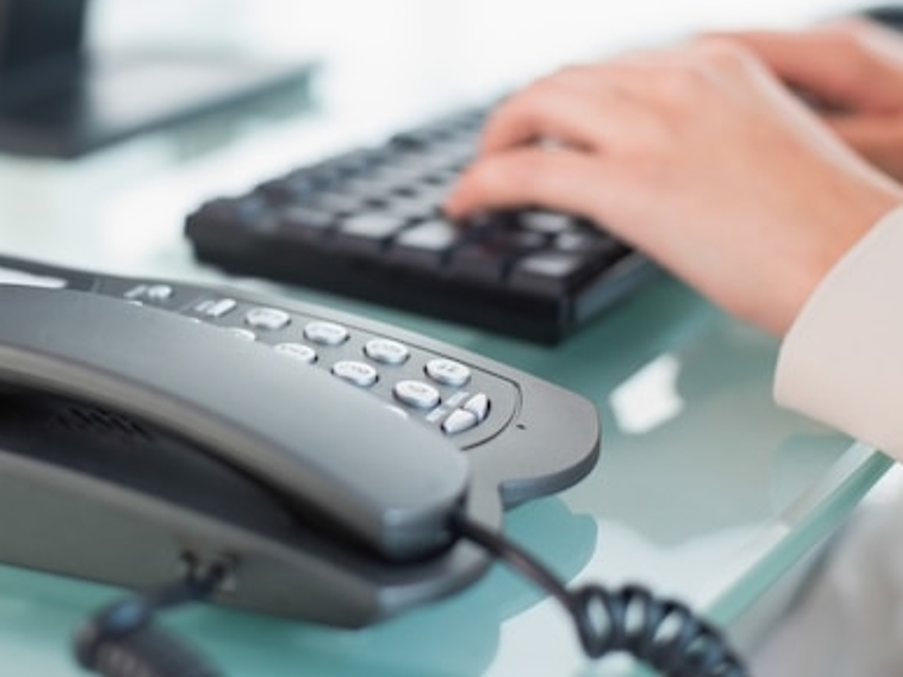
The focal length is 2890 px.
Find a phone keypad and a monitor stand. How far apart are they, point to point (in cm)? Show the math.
Phone keypad: pixel (369, 365), depth ≈ 70.6 cm
Monitor stand: pixel (57, 80), depth ≈ 110.1 cm
Gap across the image ≈ 13.8 cm
Depth gap = 110.1 - 70.6 = 39.5 cm
Total distance = √(gap across the image² + depth gap²) = √(13.8² + 39.5²) = 41.8 cm
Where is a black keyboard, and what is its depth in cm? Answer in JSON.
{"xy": [418, 243], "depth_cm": 82.3}
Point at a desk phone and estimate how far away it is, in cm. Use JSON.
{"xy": [124, 430], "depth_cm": 66.4}
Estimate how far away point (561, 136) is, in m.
0.87
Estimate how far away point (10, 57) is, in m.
1.10
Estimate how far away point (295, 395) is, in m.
0.66
